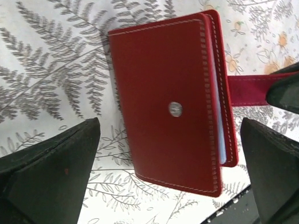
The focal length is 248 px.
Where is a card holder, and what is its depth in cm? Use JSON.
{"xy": [165, 108], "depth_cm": 15.2}
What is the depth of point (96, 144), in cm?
14.2
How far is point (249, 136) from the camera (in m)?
0.13
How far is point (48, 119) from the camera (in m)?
0.15
